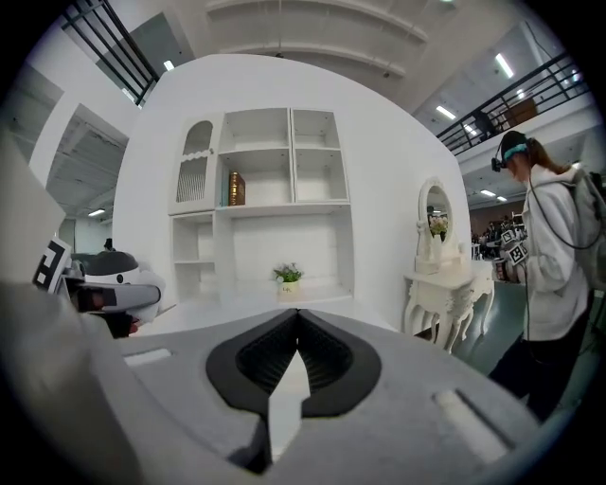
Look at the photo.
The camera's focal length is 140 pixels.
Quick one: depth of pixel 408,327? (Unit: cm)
97.6
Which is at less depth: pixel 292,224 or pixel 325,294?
pixel 325,294
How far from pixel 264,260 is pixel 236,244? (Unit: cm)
21.0
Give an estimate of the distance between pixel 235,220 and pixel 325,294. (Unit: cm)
72.1
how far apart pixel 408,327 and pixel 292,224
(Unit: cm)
133.0
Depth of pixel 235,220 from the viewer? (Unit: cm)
87.5
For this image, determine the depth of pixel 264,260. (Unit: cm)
89.4
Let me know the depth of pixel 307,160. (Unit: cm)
80.9
